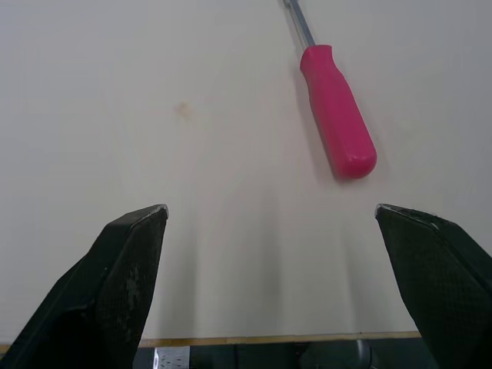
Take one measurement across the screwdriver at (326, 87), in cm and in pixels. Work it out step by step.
Real span ~ 2.2 cm
Edge pixels: (308, 93), (346, 81)
Span in the image = sqrt((346 - 308)**2 + (93 - 81)**2) = 40 px
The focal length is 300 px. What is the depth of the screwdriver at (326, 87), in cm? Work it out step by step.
Depth = focal length * real span / span in the image = 300 * 2.2 / 40 = 16.5 cm
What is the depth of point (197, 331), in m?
0.133
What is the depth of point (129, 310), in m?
0.067
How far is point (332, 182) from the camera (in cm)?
16.5
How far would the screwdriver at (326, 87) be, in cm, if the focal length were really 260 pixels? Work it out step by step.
Depth = focal length * real span / span in the image = 260 * 2.2 / 40 = 14.3 cm
